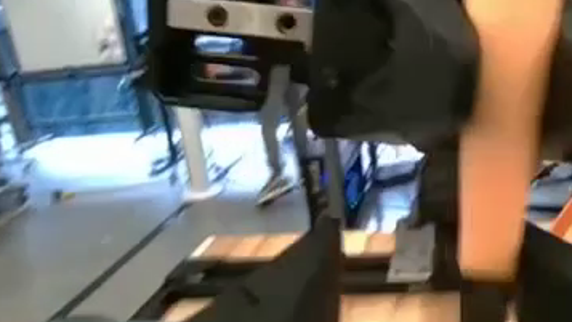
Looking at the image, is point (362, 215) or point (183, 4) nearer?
point (183, 4)

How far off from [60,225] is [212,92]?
11.583ft

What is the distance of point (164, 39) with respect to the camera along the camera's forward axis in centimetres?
15.6

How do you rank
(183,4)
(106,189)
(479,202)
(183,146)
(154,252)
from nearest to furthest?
(479,202) < (183,4) < (154,252) < (183,146) < (106,189)

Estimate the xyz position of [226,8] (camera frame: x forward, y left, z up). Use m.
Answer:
(0.159, 0.017, 0.046)

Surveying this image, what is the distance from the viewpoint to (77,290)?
8.271 ft

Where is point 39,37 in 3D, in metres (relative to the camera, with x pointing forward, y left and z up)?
(4.864, 2.091, 1.070)

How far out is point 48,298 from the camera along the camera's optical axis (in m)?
2.48

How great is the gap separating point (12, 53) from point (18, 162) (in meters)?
1.00

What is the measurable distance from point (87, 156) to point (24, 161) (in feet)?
1.70

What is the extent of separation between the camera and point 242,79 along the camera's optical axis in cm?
16.2

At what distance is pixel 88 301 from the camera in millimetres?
2398

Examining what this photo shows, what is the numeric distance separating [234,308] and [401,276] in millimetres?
566

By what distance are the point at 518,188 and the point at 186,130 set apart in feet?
11.36

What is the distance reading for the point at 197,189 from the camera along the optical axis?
3582 millimetres

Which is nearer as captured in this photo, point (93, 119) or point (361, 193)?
point (361, 193)

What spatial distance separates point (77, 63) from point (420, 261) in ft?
15.67

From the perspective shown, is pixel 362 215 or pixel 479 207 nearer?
pixel 479 207

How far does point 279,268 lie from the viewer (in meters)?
0.08

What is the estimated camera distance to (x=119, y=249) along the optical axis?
289.8 cm

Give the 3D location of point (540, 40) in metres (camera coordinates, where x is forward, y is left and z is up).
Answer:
(0.075, -0.040, 0.019)

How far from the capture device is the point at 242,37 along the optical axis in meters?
0.16

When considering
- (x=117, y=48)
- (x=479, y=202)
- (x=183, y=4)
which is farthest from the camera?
(x=117, y=48)
